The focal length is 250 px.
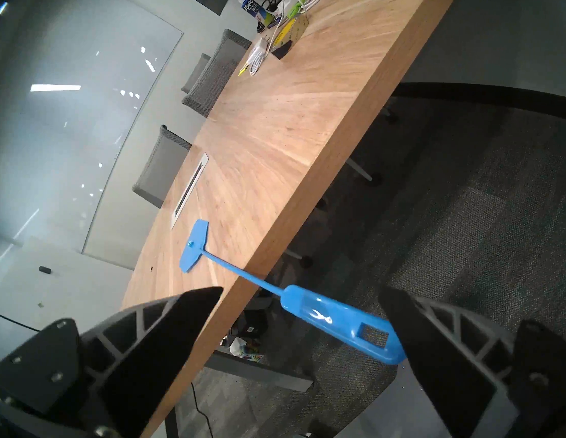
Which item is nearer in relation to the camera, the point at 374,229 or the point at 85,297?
the point at 374,229

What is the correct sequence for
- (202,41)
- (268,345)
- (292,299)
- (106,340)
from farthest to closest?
(202,41) → (268,345) → (292,299) → (106,340)

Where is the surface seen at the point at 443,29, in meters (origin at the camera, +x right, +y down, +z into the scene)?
(0.655, -0.792, 0.847)

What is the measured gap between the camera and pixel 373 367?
83.1 cm

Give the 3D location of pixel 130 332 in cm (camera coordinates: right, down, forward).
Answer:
(-4.9, 3.6, 7.3)

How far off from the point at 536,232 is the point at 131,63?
330.2cm

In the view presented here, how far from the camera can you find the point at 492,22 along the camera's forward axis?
66.4cm

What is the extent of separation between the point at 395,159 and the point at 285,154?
983 millimetres

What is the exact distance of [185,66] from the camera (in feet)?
8.187

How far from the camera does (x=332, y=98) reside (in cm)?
27.7

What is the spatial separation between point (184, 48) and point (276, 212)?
116.57 inches

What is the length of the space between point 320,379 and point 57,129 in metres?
3.301

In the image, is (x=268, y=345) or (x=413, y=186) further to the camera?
(x=268, y=345)

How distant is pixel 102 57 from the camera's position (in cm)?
216.8

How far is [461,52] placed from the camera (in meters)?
0.835

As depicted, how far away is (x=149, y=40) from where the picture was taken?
226.8 cm

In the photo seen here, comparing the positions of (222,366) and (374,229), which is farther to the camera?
(374,229)

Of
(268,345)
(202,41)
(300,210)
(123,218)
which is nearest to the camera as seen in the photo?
(300,210)

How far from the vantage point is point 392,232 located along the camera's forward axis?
99.3cm

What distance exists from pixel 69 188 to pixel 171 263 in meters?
2.946

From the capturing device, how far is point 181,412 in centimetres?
189.2

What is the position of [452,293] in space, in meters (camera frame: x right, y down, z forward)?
(0.543, 0.239, 0.723)

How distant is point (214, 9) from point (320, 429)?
2094 mm
